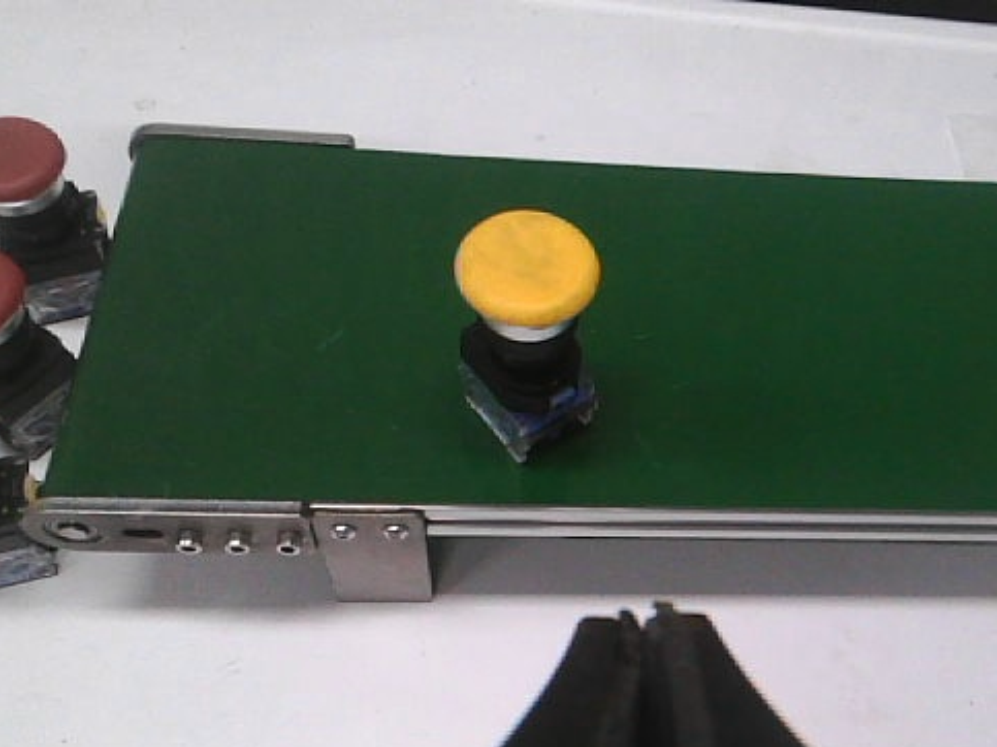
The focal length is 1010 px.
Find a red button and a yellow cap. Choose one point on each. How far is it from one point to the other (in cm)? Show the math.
Red button: at (23, 155), depth ~ 34.9 cm
Yellow cap: at (527, 267), depth ~ 26.5 cm
Offset across the image ~ 18.9 cm
Depth offset = 34.9 - 26.5 = 8.4 cm
Distance = sqrt(offset across the image**2 + depth offset**2) = sqrt(18.9**2 + 8.4**2) = 20.7 cm
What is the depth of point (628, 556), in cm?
38.5
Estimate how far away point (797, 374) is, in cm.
35.0
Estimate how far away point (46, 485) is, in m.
0.295
